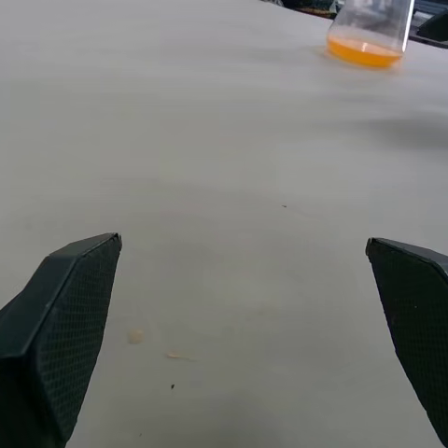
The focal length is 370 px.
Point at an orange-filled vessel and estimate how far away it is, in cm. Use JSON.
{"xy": [369, 34], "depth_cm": 45.6}
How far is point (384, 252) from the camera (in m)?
0.095
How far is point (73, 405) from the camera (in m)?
0.068
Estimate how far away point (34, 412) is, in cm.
6.1
